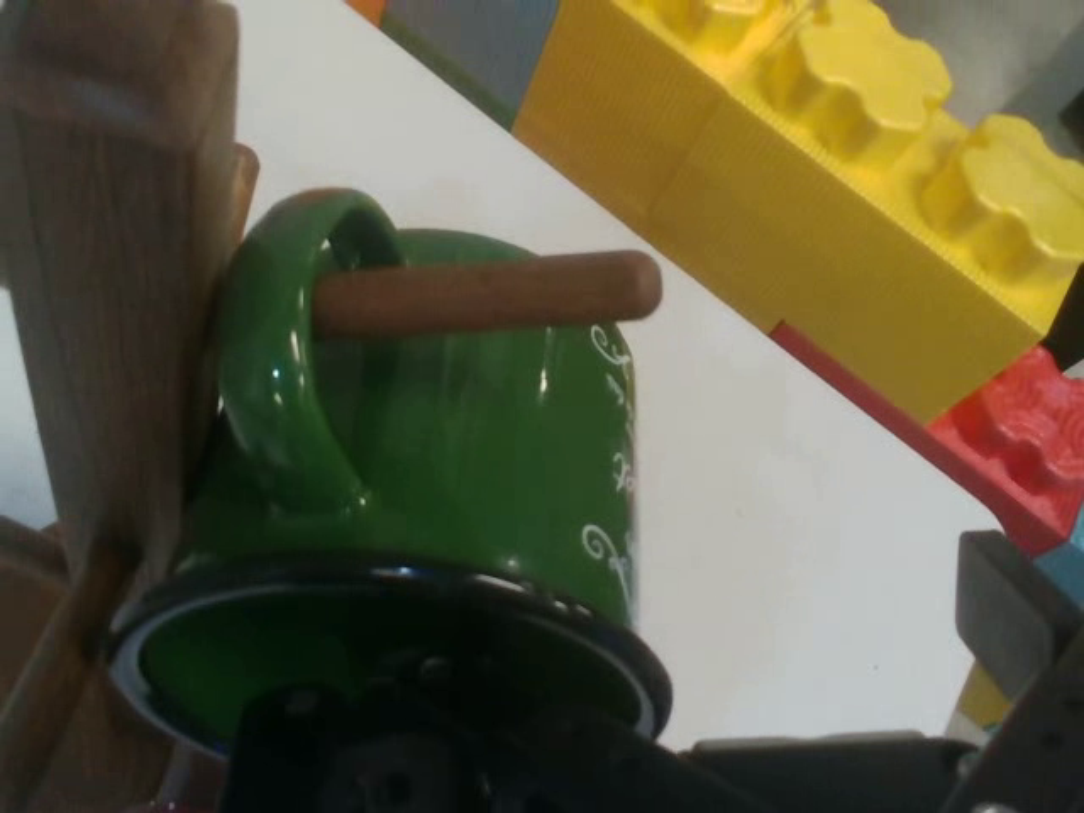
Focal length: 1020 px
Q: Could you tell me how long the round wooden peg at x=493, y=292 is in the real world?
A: Roughly 4.8 cm.
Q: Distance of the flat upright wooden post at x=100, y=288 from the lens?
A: 12.7 cm.
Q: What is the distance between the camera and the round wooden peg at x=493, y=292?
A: Maybe 13.4 cm.
